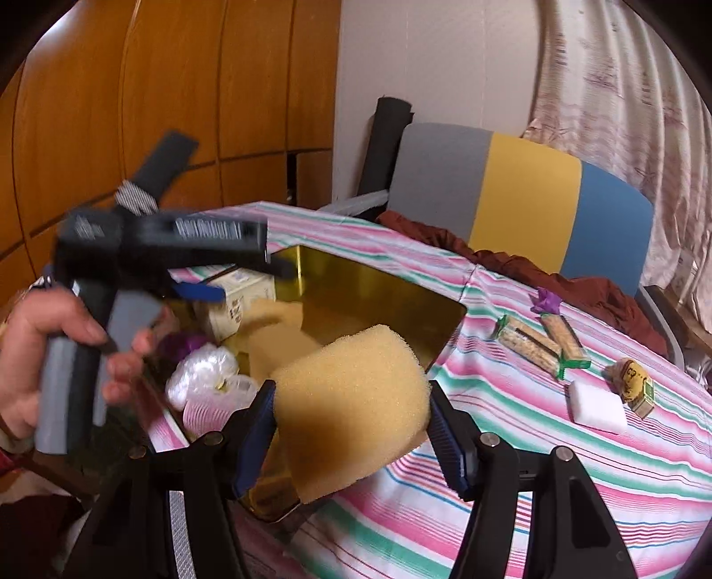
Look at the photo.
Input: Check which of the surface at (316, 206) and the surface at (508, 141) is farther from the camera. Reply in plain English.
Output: The surface at (316, 206), it's more distant.
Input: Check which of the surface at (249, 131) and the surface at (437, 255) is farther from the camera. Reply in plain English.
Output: The surface at (249, 131), it's more distant.
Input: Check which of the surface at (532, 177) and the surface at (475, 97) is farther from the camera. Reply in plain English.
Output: The surface at (475, 97), it's more distant.
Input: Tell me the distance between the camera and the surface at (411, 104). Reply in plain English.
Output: 104 centimetres, roughly.
